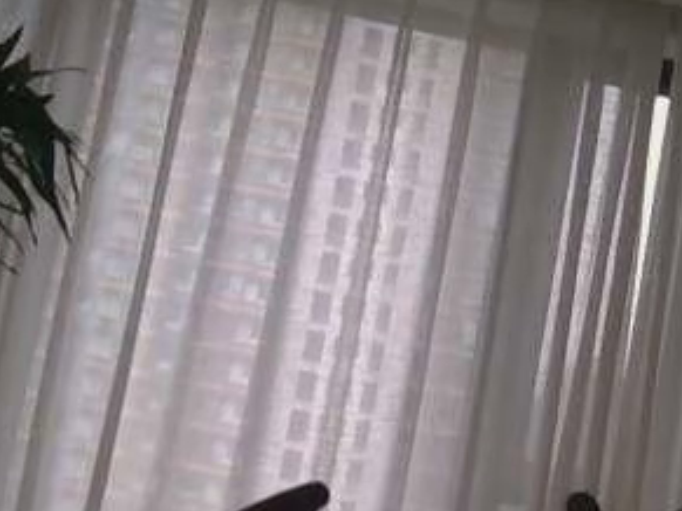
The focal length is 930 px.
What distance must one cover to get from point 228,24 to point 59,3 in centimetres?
45.4

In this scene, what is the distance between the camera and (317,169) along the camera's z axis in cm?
252.1

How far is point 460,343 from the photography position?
8.090 feet

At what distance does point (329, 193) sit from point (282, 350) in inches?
17.33

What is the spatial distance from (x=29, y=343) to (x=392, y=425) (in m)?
0.97

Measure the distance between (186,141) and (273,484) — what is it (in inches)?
36.72

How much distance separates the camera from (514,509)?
2395mm

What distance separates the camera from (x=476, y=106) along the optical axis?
258.5cm

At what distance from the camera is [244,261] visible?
2.46m

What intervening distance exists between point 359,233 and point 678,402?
988mm

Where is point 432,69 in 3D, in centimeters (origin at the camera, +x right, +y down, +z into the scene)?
(25.4, -50.6, 259.4)

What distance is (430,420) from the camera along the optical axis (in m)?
2.42

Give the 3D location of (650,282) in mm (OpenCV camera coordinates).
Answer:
(859, 77, 2543)

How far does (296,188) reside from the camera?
250.8 cm

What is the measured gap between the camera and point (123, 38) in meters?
2.56

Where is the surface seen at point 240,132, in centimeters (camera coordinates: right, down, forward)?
(-26.7, -32.4, 252.6)

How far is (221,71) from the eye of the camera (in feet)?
8.38

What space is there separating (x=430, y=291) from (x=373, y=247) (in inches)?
7.57
